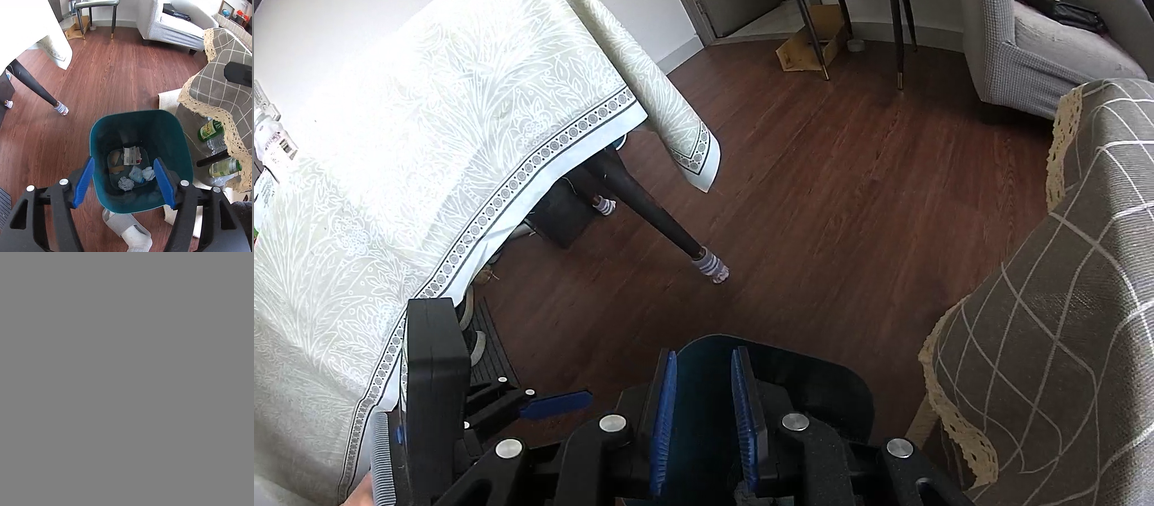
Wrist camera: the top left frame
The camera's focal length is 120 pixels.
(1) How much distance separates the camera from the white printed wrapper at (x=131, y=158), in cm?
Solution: 49.5 cm
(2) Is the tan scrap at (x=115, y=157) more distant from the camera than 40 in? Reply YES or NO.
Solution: NO
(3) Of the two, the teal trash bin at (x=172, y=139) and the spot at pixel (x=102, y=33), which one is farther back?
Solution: the spot at pixel (x=102, y=33)
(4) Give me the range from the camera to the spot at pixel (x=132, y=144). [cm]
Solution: 50.9 cm
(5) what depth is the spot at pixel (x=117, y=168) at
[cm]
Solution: 47.7 cm
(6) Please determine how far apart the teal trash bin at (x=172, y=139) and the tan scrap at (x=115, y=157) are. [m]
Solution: 0.274 m
